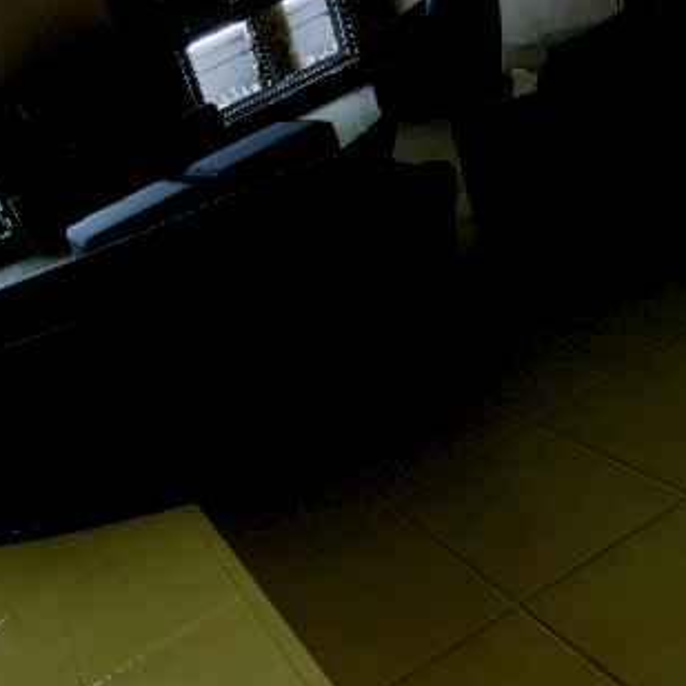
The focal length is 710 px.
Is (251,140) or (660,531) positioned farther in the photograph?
(251,140)

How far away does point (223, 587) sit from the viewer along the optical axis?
193 cm

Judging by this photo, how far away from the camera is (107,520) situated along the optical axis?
2.39 metres

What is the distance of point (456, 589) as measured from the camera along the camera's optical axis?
1730mm

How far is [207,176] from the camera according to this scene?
216 inches

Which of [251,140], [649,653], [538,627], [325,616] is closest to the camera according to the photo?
[649,653]

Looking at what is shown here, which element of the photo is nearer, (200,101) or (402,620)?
(402,620)

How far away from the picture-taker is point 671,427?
6.79 feet

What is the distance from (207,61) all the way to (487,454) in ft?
44.2

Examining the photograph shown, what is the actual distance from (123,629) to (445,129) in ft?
15.2

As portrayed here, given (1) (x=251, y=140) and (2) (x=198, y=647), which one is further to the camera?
(1) (x=251, y=140)

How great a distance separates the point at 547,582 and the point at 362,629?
431 millimetres

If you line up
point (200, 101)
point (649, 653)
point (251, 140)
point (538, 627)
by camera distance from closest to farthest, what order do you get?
point (649, 653) < point (538, 627) < point (251, 140) < point (200, 101)

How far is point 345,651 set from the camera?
1632mm

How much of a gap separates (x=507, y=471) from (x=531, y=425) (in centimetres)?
22

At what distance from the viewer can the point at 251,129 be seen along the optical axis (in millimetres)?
8247

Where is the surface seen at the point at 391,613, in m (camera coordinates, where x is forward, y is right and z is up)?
(1.71, 0.11, -0.66)

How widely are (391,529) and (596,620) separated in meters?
0.57

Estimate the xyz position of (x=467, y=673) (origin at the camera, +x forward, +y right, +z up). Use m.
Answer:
(1.51, 0.26, -0.71)

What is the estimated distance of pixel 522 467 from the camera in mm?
2075

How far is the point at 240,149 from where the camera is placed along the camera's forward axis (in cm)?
569

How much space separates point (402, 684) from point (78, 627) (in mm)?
1002

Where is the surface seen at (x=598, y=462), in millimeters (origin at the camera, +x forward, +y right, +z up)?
(2014, 646, -333)
